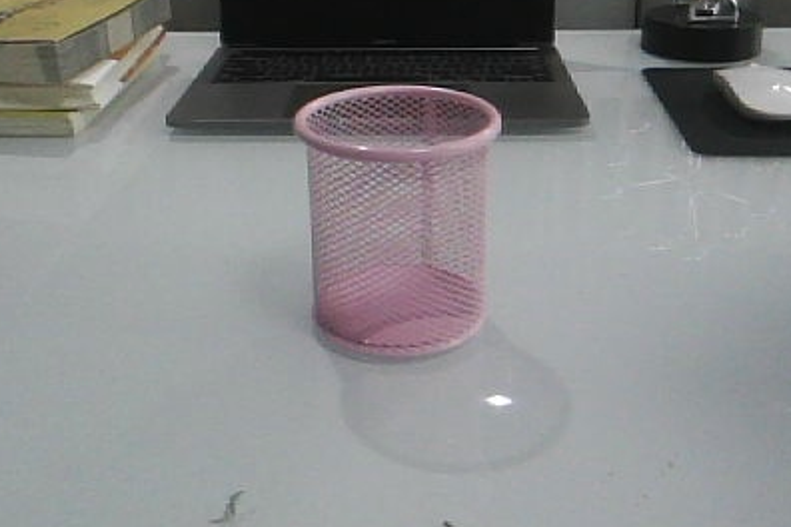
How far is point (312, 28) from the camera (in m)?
0.88
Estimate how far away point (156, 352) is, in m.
0.44
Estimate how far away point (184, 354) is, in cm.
44.0
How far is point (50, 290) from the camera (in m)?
0.50
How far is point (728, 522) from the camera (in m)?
0.34
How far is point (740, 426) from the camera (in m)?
0.39
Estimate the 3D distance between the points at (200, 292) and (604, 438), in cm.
21.8
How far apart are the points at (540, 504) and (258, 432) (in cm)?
11.4
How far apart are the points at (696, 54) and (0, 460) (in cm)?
66.8
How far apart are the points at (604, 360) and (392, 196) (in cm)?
12.2
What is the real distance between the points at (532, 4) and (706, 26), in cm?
15.5
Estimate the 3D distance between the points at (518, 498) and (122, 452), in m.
0.15
